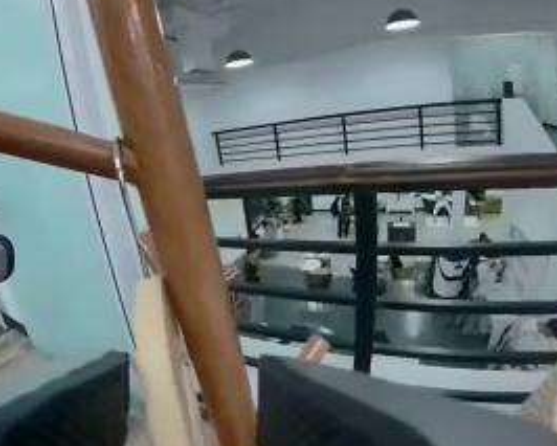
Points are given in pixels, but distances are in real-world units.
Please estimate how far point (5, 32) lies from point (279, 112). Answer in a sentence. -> I get 253.6 in.
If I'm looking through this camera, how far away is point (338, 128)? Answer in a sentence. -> Its depth is about 271.8 in.
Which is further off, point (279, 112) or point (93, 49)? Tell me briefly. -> Probably point (279, 112).
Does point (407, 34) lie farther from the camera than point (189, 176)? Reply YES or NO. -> YES
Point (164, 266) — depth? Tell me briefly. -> Roughly 6.0 in.
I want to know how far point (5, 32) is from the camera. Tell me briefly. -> Somewhere near 30.1 in.
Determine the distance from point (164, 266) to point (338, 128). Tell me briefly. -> 283.3 in
